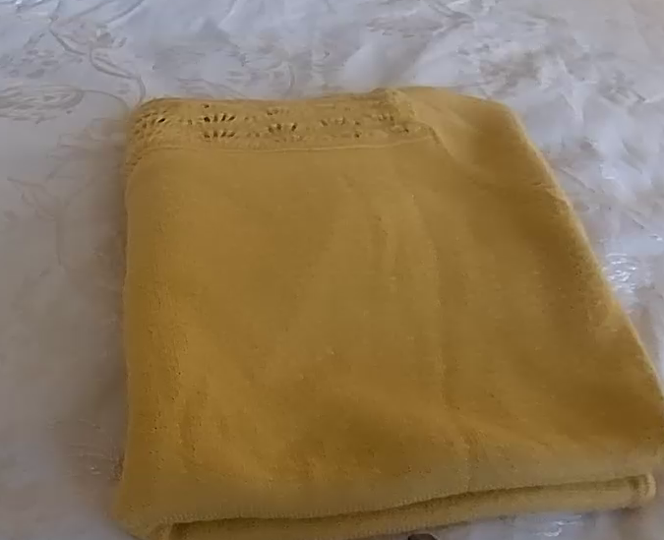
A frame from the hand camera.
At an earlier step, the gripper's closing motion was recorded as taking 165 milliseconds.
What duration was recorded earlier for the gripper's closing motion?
The recorded duration was 165 milliseconds.
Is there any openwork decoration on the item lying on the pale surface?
Yes, there is.
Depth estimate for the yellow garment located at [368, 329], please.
Depth: 25.1 cm.
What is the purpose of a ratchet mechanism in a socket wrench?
It allows the handle to swing back without turning the fastener in reverse.
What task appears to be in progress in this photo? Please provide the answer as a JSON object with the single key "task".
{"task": "folding a piece of fabric"}
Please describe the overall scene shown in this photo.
A yellow piece of fabric lies folded on a pale surface with a faint floral pattern. A decorative openwork band runs along part of its upper edge. The surrounding surface appears slightly shiny and wrinkled.
